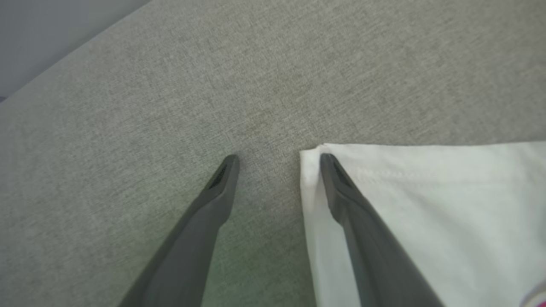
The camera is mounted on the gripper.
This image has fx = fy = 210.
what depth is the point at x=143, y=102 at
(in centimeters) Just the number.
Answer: 12.0
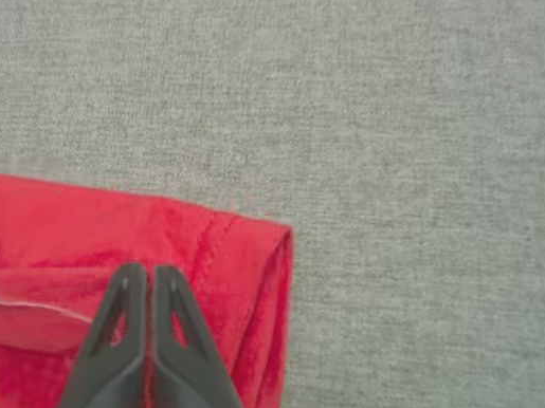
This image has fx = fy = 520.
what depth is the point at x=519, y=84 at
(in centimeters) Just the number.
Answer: 16.8
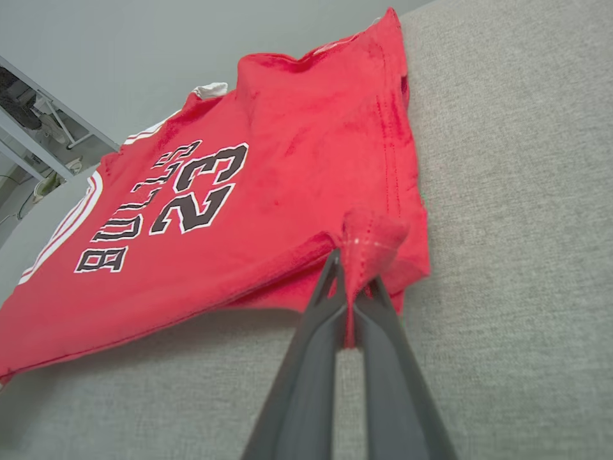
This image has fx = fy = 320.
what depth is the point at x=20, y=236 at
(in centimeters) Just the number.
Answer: 51.6
